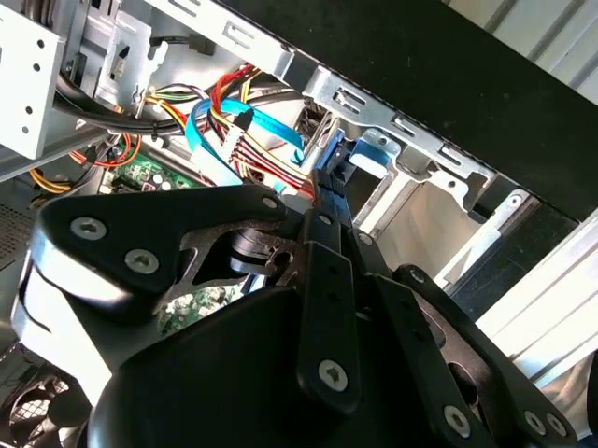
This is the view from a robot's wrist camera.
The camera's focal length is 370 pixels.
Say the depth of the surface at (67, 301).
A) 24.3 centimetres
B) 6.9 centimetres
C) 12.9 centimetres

B)

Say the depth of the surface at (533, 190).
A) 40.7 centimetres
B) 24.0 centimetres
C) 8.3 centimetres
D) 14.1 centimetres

D)

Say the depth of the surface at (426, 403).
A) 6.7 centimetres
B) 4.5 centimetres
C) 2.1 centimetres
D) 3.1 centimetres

A)

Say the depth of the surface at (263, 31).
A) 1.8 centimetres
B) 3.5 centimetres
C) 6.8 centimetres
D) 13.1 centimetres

D)

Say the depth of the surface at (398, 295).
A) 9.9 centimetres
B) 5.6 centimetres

A)

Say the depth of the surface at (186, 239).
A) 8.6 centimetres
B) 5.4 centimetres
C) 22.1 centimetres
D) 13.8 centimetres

A)

